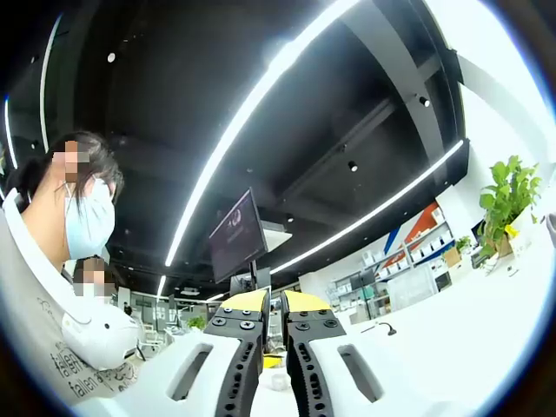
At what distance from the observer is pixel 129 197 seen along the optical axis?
2845 millimetres

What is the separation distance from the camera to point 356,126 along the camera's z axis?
7.728ft

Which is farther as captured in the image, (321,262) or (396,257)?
(321,262)

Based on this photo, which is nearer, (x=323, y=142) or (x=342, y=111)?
(x=342, y=111)

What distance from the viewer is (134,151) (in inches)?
86.44

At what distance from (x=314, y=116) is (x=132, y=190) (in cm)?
345.4

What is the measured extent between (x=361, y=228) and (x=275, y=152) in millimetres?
3248

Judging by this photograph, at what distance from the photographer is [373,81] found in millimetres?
1795

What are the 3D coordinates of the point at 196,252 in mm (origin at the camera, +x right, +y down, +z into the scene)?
(-2139, 1173, 4527)

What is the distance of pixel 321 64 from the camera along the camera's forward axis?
168.0 centimetres

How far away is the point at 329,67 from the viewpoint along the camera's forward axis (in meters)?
1.702

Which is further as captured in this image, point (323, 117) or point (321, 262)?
point (321, 262)

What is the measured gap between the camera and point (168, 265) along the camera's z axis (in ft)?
14.617

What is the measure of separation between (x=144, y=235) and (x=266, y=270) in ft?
11.716

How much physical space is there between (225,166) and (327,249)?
3842 millimetres

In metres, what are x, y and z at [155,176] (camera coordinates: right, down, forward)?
(-2.054, -0.545, 2.592)

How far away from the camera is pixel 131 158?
7.437ft

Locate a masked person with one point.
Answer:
(61,261)
